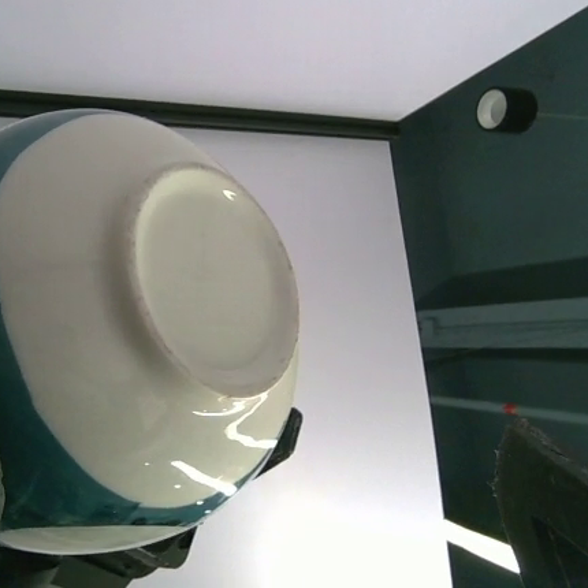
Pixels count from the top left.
> How far to the left or right of where the gripper is pointing is the bowl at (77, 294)? Give it in meters.
Left by 0.030 m
> distance camera the bowl
Give it in meters.
0.094 m
> vertical offset, wrist-cam image, gripper line to the bowl
Give it in meters.
Up by 0.027 m
